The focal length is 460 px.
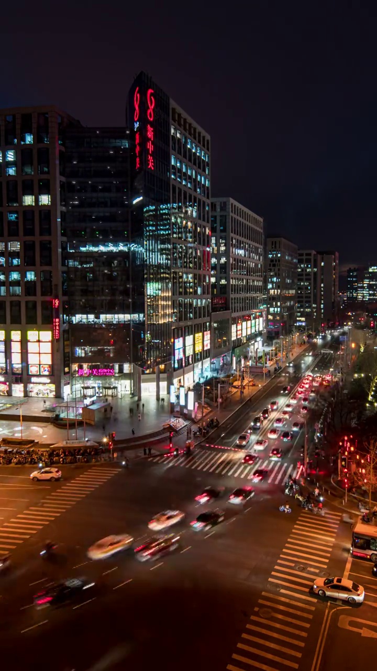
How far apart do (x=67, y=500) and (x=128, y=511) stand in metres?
6.47

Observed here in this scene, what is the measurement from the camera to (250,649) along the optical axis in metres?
22.6

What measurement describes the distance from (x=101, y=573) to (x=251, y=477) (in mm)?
21560

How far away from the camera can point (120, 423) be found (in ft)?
221

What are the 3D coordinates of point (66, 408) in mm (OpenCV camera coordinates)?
(-19153, 11361, 71812)

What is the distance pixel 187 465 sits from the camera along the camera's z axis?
5112 cm

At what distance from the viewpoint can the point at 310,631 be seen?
2400cm

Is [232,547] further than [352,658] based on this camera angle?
Yes

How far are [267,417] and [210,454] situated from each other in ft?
65.3

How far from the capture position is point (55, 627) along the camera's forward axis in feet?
79.1

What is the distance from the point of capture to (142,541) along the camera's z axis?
3325cm

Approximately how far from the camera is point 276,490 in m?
43.6

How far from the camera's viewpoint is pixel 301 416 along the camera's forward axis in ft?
241

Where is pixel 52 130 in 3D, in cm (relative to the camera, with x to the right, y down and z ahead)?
(-2340, -3530, 7894)

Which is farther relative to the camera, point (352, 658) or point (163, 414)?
point (163, 414)

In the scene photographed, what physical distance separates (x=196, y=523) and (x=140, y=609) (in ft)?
36.6

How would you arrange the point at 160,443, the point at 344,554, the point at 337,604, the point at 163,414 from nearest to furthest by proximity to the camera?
the point at 337,604 < the point at 344,554 < the point at 160,443 < the point at 163,414

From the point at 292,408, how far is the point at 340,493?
1412 inches

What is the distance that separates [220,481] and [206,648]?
23361mm

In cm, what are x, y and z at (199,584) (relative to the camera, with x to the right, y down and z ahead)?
(68, 1505, 2777)

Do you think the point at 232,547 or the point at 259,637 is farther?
the point at 232,547

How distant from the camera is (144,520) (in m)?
36.6

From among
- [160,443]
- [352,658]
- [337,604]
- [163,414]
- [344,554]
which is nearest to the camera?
[352,658]
